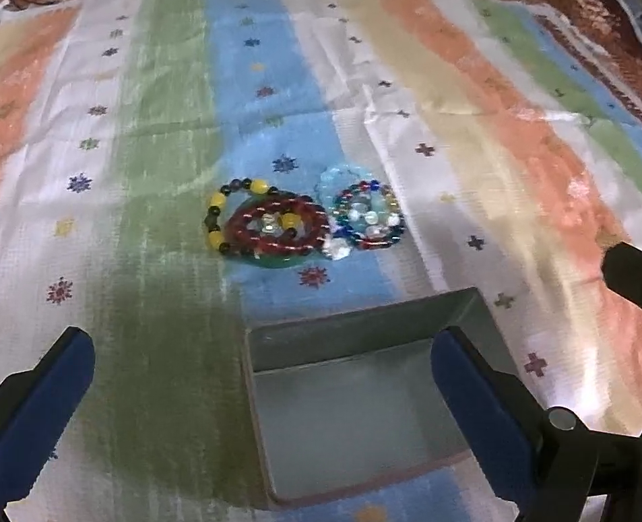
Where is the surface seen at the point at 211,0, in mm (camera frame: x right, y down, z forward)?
(-164, -411, 543)

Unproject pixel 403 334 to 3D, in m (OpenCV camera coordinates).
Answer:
(0.054, 0.048, 0.262)

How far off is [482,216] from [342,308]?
0.165m

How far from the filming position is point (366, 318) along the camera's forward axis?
0.229m

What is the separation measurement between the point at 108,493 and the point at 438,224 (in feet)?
1.031

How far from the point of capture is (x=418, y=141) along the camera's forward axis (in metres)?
0.399

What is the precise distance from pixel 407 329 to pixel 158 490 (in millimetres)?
178

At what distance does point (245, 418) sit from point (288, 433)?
27 millimetres

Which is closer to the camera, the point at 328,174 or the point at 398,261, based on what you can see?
the point at 398,261

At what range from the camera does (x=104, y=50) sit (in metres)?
0.437

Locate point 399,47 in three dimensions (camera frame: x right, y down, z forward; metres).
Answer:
(0.119, -0.293, 0.517)

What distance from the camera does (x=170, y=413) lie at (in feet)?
0.745

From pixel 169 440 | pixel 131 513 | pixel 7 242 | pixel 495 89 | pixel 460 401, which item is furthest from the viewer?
pixel 495 89

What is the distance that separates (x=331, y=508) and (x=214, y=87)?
41.4 centimetres

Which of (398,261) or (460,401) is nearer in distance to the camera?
(460,401)

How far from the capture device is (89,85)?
39.6cm

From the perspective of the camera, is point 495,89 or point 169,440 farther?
point 495,89

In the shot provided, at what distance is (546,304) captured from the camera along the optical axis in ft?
1.007

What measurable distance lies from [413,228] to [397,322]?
11.8 centimetres

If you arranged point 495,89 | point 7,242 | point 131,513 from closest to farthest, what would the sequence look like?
point 131,513, point 7,242, point 495,89

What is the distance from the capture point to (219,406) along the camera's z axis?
237 mm

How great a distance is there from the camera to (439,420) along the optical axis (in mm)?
250

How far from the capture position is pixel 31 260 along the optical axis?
264mm
